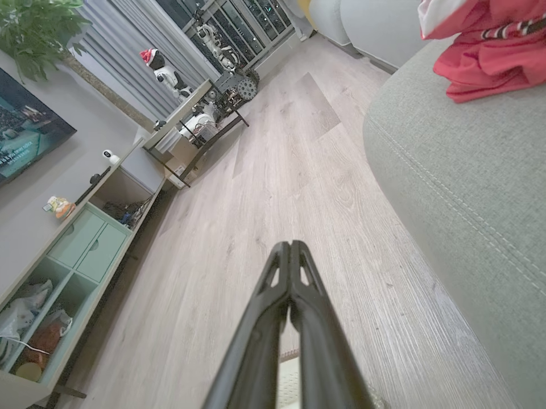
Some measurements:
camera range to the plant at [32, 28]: 237 cm
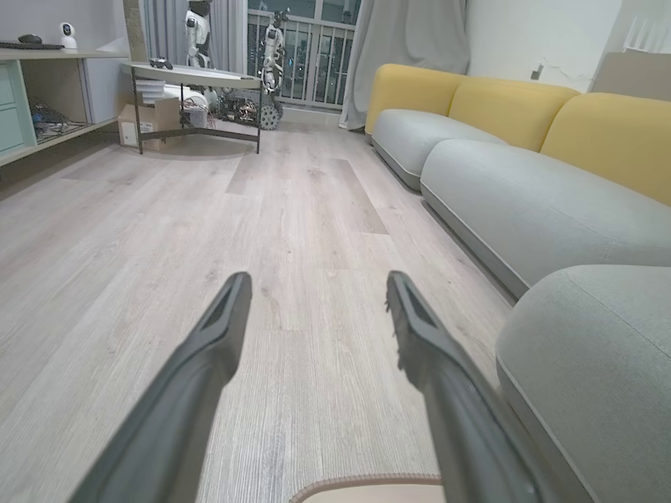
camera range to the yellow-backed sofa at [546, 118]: 180 cm
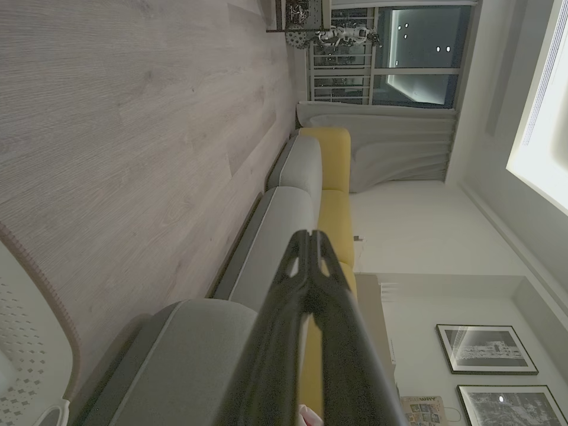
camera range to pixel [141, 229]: 80 cm
